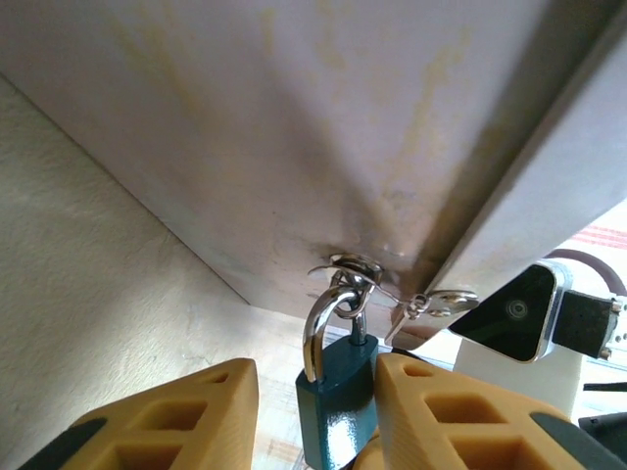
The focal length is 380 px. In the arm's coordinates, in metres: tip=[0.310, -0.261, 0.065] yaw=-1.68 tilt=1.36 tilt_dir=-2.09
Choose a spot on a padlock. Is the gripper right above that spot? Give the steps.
Padlock: pixel (339, 411)
Where the gripper would land: (312, 371)
Offset right in the picture ≈ -0.007 m (as if seen from straight overhead; perspective puts the point's pixel right of the landing spot)
Offset up in the picture ≈ -0.003 m
Picture right, in the arm's axes = (cos(yaw), sin(yaw)) = (cos(-1.68), sin(-1.68)) = (-0.109, -0.994)
Picture up, in the arm's axes = (-sin(yaw), cos(yaw)) = (0.994, -0.109)
Move = offset right × picture right + offset up × picture up = -0.007 × (-0.109, -0.994) + (-0.003) × (0.994, -0.109) = (-0.002, 0.007) m
Goal = tip + move = (0.310, -0.261) + (-0.002, 0.007) = (0.308, -0.254) m
Distance to move = √((-0.002)² + 0.007²) = 0.007 m
Lined up (within 0.02 m)? 0.007 < 0.02, so yes
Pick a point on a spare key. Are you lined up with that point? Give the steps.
Spare key: pixel (447, 302)
Where the gripper would land: (312, 371)
Offset right in the picture ≈ 0.016 m
Offset up in the picture ≈ 0.018 m
Picture right, in the arm's axes = (cos(yaw), sin(yaw)) = (cos(-1.68), sin(-1.68)) = (-0.109, -0.994)
Picture up, in the arm's axes = (-sin(yaw), cos(yaw)) = (0.994, -0.109)
Move = offset right × picture right + offset up × picture up = 0.016 × (-0.109, -0.994) + 0.018 × (0.994, -0.109) = (0.016, -0.018) m
Goal = tip + move = (0.310, -0.261) + (0.016, -0.018) = (0.326, -0.279) m
Distance to move = √(0.016² + (-0.018)²) = 0.024 m
Lined up (within 0.02 m)? 0.024 ≥ 0.02, so no
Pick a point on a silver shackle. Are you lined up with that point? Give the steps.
Silver shackle: pixel (315, 333)
Where the gripper would land: (312, 371)
Offset right in the picture ≈ 0.002 m
Offset up in the picture ≈ 0.014 m
Picture right, in the arm's axes = (cos(yaw), sin(yaw)) = (cos(-1.68), sin(-1.68)) = (-0.109, -0.994)
Picture up, in the arm's axes = (-sin(yaw), cos(yaw)) = (0.994, -0.109)
Move = offset right × picture right + offset up × picture up = 0.002 × (-0.109, -0.994) + 0.014 × (0.994, -0.109) = (0.014, -0.004) m
Goal = tip + move = (0.310, -0.261) + (0.014, -0.004) = (0.324, -0.265) m
Distance to move = √(0.014² + (-0.004)²) = 0.015 m
Lined up (within 0.02 m)? 0.015 < 0.02, so yes
